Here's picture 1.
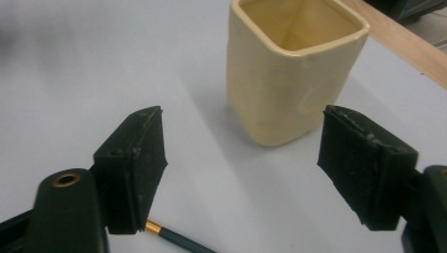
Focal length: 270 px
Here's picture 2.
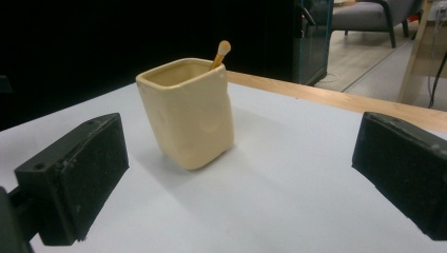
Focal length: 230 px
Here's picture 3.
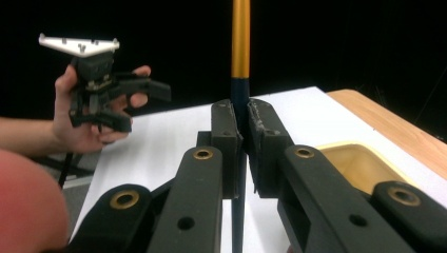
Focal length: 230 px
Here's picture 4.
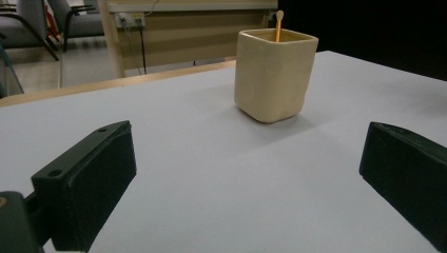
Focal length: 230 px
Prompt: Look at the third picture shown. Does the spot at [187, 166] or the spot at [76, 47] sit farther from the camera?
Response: the spot at [76, 47]

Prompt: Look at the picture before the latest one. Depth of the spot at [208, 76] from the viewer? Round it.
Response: 38 inches

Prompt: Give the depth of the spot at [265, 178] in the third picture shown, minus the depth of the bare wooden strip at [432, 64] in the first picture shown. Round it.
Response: -11 inches

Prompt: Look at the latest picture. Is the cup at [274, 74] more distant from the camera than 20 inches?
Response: nope

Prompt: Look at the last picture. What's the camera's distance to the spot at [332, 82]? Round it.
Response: 18 inches

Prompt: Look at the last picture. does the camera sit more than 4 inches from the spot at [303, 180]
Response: yep

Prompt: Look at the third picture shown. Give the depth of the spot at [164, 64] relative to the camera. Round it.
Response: 35 inches

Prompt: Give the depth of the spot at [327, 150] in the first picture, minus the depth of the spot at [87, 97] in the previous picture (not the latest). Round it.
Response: -8 inches

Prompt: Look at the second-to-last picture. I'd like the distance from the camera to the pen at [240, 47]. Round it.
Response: 4 inches

